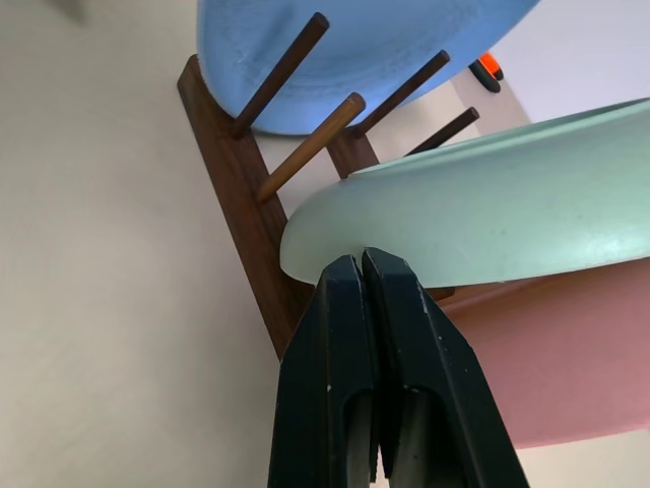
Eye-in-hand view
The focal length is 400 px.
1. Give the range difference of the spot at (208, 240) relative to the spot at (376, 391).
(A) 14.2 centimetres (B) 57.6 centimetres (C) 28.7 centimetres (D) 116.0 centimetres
(A)
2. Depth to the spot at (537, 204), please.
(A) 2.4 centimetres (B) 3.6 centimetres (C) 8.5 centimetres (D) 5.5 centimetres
(C)
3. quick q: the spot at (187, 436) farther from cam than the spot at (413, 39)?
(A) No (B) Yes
(A)
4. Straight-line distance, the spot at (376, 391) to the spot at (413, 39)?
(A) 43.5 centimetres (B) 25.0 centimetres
(B)
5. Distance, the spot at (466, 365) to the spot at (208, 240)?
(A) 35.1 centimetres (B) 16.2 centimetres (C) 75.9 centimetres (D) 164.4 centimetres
(B)
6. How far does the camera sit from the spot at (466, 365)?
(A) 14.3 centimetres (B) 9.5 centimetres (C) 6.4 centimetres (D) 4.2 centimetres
(C)
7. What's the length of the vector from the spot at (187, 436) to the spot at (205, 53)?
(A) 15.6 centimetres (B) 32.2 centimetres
(A)
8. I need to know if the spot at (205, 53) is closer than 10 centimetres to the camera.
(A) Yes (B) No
(B)
